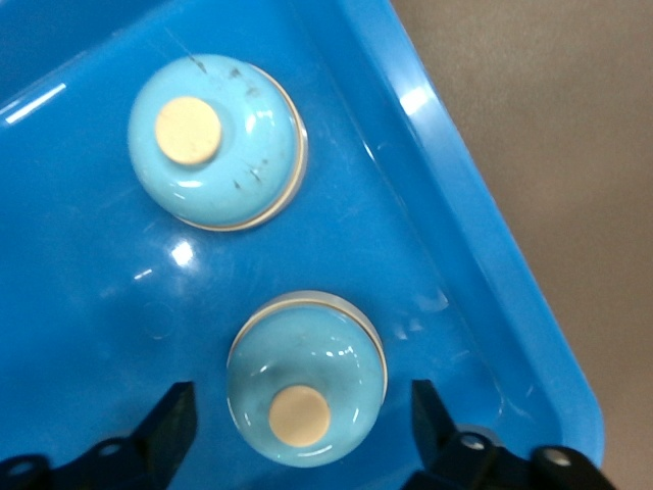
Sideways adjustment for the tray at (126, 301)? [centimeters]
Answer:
7.8 cm to the left
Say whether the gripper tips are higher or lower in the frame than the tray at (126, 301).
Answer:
Lower
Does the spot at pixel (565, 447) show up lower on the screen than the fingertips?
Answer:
Yes
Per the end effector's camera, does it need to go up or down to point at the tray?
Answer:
Up
